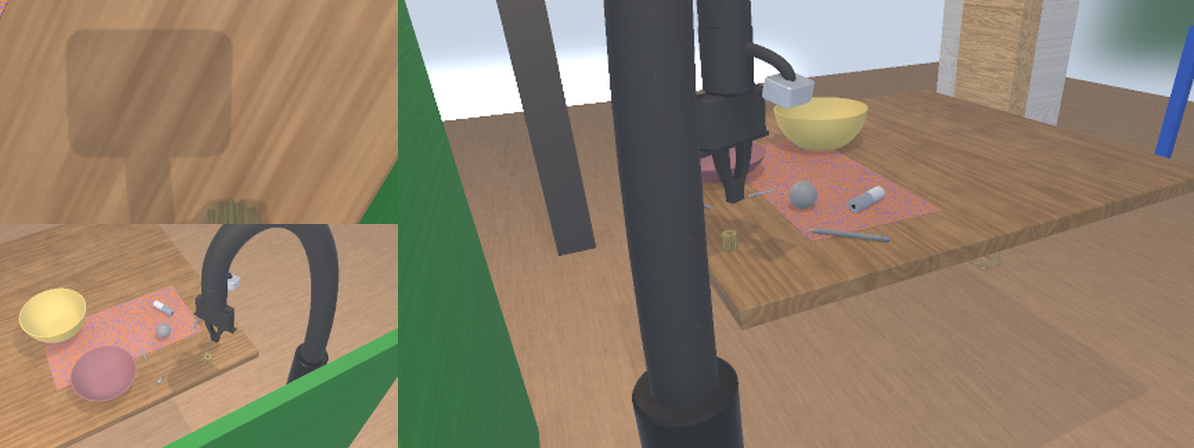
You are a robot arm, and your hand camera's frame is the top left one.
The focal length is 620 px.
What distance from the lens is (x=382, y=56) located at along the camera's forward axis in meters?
0.208

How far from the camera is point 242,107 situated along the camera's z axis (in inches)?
8.46

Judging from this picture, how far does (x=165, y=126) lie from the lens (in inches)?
8.57

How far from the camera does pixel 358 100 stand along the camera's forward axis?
8.37 inches

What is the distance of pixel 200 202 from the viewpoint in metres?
0.225
